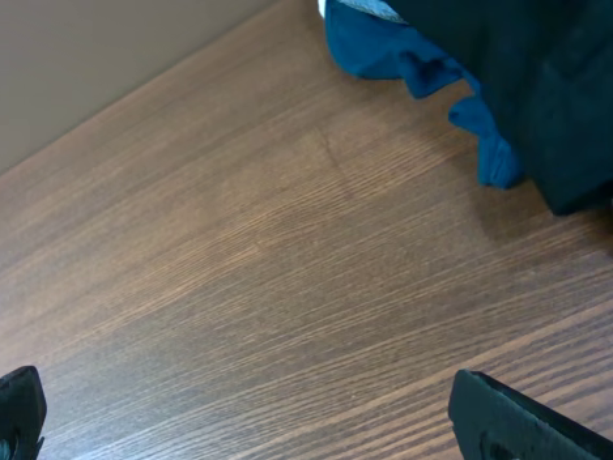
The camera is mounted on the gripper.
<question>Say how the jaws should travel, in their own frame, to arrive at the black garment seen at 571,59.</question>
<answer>Right: 14.2 centimeters, up: 6.4 centimeters, forward: 13.5 centimeters</answer>
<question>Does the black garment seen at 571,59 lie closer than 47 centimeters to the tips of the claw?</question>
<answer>Yep</answer>
